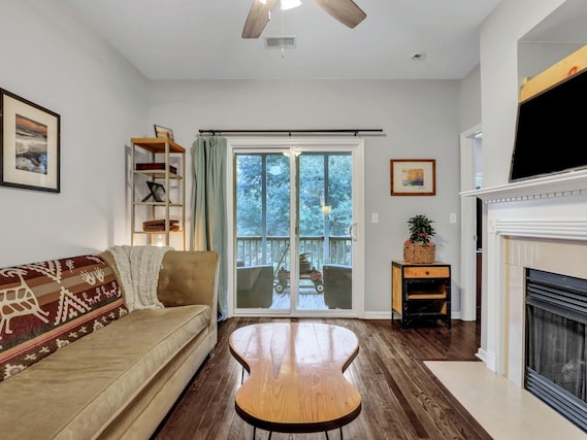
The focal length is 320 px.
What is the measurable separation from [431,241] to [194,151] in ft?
9.63

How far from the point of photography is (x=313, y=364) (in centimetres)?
161

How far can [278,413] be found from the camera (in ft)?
3.87

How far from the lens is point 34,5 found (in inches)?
80.7

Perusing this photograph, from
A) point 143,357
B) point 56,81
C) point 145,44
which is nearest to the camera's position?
point 143,357

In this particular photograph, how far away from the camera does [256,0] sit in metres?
1.79

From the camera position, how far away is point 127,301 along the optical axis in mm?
2407

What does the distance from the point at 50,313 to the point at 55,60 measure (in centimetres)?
178

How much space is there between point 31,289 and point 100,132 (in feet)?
5.39

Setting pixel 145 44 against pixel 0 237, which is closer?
pixel 0 237

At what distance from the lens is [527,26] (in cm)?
209

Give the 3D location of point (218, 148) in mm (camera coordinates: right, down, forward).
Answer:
(-864, -814, 3613)

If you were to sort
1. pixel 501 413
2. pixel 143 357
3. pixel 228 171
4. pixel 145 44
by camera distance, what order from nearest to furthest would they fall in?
pixel 143 357 < pixel 501 413 < pixel 145 44 < pixel 228 171

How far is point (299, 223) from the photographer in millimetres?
3771

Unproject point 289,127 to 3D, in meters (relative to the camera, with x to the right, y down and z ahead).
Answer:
(-0.05, -1.09, 3.71)

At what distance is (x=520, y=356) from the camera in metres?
2.20

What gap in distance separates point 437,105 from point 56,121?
3.72 metres

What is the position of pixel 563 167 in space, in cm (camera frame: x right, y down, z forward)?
(148, -29, 175)

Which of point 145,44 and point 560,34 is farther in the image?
point 145,44

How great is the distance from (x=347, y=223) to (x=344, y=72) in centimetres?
169

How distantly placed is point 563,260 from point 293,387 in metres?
1.72

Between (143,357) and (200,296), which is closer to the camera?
(143,357)

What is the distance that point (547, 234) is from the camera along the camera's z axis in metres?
1.92
